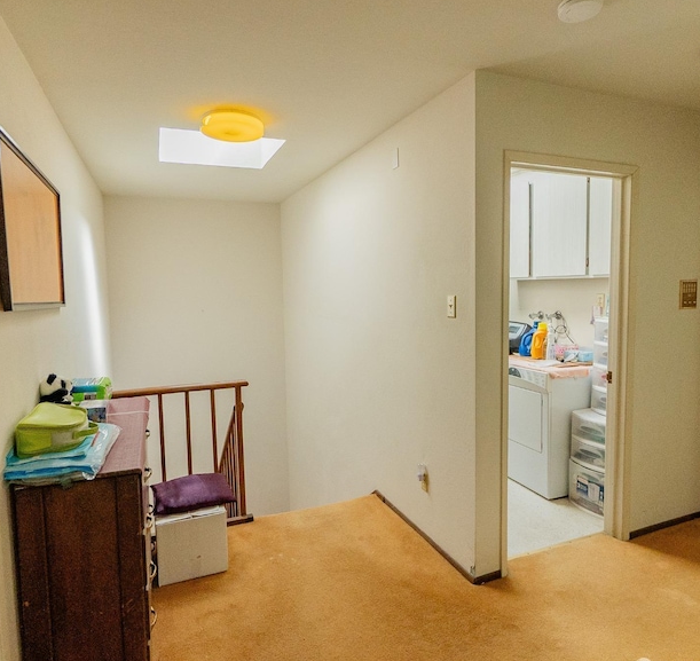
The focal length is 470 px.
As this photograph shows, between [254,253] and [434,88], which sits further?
[254,253]

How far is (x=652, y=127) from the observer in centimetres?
250

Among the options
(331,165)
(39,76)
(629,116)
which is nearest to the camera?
(39,76)

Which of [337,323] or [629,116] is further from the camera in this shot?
[337,323]

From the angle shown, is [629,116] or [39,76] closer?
[39,76]

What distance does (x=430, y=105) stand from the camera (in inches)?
92.8

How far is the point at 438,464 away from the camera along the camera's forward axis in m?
2.44

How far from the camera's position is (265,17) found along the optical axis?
5.28 ft

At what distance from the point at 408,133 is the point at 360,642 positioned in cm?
239

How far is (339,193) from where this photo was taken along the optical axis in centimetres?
348

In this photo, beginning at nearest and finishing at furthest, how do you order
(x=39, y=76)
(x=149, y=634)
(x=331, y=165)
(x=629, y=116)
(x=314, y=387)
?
(x=149, y=634) < (x=39, y=76) < (x=629, y=116) < (x=331, y=165) < (x=314, y=387)

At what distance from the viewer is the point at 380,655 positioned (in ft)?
5.82

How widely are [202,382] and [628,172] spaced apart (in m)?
3.98

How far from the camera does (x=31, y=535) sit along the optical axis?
1.39 m

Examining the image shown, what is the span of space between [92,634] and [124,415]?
0.87 metres

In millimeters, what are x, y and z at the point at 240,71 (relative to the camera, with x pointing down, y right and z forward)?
(-1093, -465, 2004)

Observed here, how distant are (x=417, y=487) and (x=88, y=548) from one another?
1694 millimetres

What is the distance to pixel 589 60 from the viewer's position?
1.97 meters

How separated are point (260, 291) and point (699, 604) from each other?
4.14 meters

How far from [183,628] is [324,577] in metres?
0.66

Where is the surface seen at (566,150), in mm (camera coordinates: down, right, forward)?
(-852, 1026, 2266)

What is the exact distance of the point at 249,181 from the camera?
398 centimetres

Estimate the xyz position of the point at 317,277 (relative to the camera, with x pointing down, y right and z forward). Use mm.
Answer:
(-448, -274, 4045)
